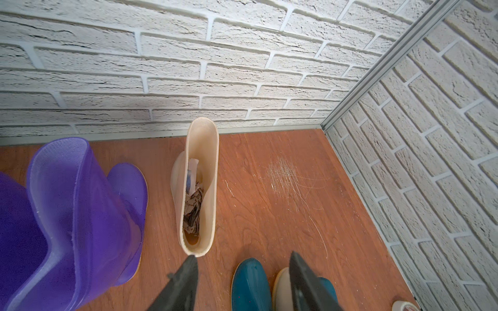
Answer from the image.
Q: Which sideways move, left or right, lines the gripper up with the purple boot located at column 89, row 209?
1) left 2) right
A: 1
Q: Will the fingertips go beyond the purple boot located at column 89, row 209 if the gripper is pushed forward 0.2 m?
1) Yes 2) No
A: 1
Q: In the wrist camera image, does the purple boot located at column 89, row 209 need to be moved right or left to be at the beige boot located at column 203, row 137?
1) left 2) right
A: 2
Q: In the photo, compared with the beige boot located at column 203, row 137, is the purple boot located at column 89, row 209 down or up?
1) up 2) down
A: 2
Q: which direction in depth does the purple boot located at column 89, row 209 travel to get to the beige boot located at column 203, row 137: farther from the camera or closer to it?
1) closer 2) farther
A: 2
